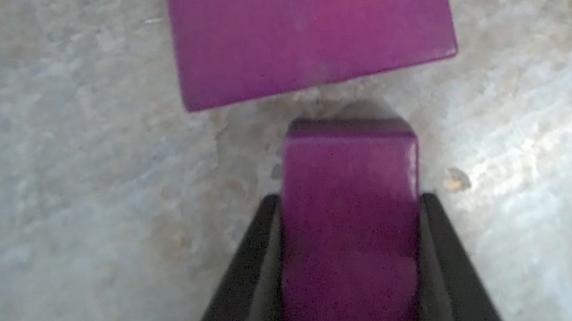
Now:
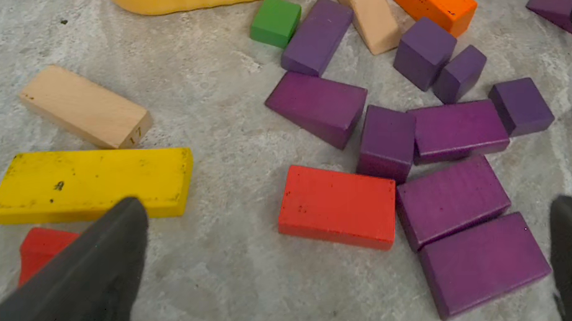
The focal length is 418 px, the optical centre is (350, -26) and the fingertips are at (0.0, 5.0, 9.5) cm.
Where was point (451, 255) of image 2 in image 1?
out of view
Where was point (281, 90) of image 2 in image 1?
out of view
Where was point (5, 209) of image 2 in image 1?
out of view
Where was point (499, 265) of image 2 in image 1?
[333, 28]
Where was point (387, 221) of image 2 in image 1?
out of view
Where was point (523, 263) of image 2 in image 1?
[395, 30]
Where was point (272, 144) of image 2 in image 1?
out of view
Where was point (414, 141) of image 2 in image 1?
out of view
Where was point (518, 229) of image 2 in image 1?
out of view
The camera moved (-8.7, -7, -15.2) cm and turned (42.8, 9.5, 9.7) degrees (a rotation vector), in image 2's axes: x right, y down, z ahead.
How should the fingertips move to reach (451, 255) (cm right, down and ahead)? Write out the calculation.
In image 1: out of view, so can't triangulate
Depth by eye ≈ 21.3 cm
Right of the camera ≈ 5.2 cm
Down from the camera ≈ 13.5 cm
From the fingertips = (right, down, depth) − fingertips = (5.2, 13.5, 21.3) − (0.0, 5.0, 9.5) = (5.2, 8.5, 11.8) cm
Would the fingertips close on that exact spot? no
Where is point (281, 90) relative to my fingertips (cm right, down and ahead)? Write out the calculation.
In image 1: out of view, so can't triangulate
Depth by eye ≈ 27.2 cm
Right of the camera ≈ -4.4 cm
Down from the camera ≈ 7.1 cm
From the fingertips = (right, down, depth) − fingertips = (-4.4, 7.1, 27.2) − (0.0, 5.0, 9.5) = (-4.4, 2.1, 17.7) cm
Would the fingertips close on that exact spot? no
